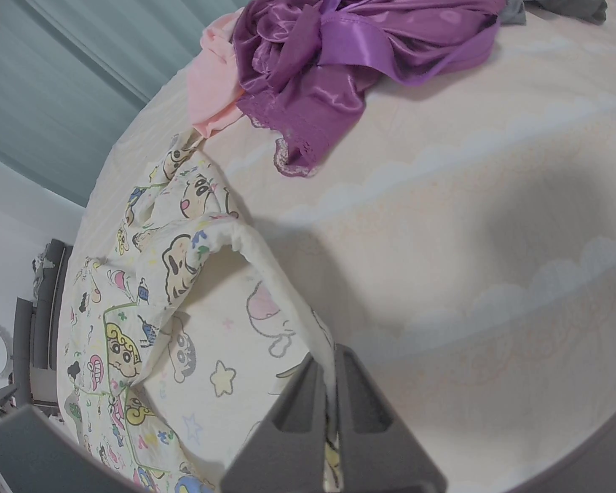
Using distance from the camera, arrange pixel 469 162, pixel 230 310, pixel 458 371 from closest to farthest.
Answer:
pixel 458 371, pixel 469 162, pixel 230 310

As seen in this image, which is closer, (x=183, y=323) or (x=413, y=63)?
(x=413, y=63)

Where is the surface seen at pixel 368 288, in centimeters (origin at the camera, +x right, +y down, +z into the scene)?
(2.7, 1.9, 9.5)

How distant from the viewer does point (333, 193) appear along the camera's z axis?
0.120 m

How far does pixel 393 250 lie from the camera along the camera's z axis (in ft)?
0.311

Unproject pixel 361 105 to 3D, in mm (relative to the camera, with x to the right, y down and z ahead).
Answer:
(35, -95, 127)

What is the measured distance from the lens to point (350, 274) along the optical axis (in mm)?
101

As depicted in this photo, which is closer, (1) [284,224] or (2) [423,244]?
(2) [423,244]

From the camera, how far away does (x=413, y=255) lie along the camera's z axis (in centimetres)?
9.0

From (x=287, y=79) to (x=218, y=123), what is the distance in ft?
0.384

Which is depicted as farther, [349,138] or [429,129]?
[349,138]

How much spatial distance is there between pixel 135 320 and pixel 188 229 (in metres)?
0.102

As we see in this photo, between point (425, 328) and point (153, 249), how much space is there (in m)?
0.168

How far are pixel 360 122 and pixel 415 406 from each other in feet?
0.514

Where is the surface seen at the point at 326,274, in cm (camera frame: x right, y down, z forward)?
(0.9, 1.4, 10.7)

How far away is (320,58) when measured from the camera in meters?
0.122

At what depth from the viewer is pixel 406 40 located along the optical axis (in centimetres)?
9.6

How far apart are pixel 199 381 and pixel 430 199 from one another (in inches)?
6.57

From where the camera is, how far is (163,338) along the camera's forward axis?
0.140m

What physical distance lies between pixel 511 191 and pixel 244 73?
222 millimetres

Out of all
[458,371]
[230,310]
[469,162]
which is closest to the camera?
[458,371]

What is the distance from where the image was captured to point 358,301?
0.095m

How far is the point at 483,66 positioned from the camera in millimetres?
94
